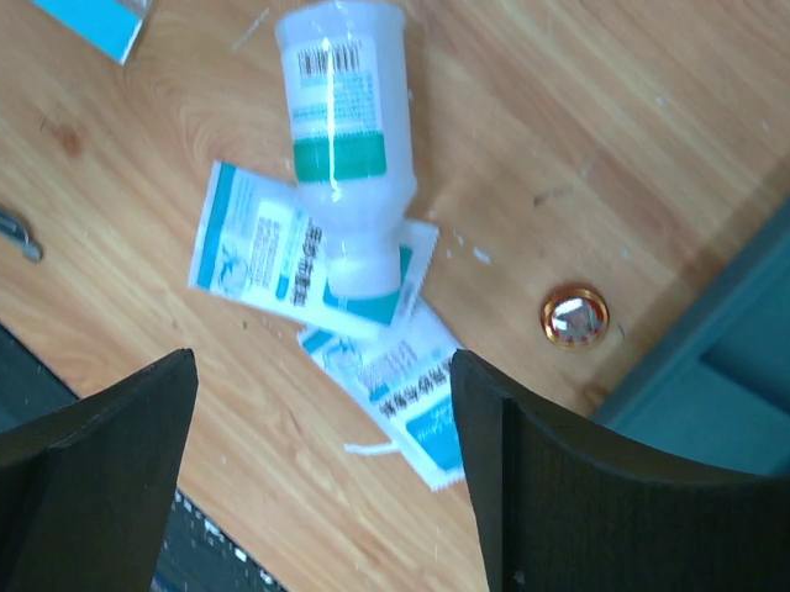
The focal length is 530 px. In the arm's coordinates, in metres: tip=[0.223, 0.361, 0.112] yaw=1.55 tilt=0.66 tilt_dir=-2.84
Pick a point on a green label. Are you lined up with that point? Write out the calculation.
Green label: at (357, 148)
Spot straight below the gripper: (376, 292)
Offset right in the picture ≈ 0.000 m
Offset up in the picture ≈ 0.059 m
Picture right, in the arm's axes = (cos(yaw), sin(yaw)) = (cos(1.55), sin(1.55)) = (0.021, 1.000)
Picture up, in the arm's axes = (-sin(yaw), cos(yaw)) = (-1.000, 0.021)
Move = offset right * picture right + offset up * picture up = 0.000 * (0.021, 1.000) + 0.059 * (-1.000, 0.021) = (-0.059, 0.001) m
Goal = tip + move = (0.223, 0.361) + (-0.059, 0.001) = (0.164, 0.362) m
Distance to move = sqrt((-0.059)^2 + 0.001^2) = 0.059 m
Lined up (within 0.02 m)? 0.059 >= 0.02, so no
